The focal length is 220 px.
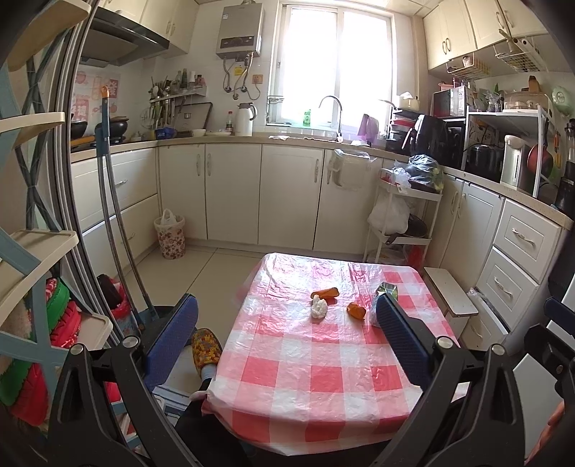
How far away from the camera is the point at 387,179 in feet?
3.545

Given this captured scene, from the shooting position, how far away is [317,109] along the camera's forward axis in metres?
1.650

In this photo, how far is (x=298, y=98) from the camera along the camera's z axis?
5.376 feet

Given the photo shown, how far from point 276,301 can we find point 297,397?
0.793ft

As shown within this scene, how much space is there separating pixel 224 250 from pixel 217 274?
0.289 m

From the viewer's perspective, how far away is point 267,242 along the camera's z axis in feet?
4.888

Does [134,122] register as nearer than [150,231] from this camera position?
No

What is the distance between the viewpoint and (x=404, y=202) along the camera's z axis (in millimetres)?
1071

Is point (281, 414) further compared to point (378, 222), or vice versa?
point (378, 222)

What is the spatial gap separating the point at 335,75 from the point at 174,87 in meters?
1.405

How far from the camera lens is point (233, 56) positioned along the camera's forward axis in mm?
1362

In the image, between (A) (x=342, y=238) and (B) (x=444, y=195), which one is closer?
(B) (x=444, y=195)

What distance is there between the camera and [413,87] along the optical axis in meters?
1.373

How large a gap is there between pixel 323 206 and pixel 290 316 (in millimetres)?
990

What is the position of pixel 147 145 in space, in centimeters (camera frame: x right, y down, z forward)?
(-89.1, -56.3, 114.5)

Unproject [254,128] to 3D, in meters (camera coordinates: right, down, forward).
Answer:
(-0.252, -0.859, 1.671)

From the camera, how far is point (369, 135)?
1498 millimetres

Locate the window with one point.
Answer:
(336, 68)
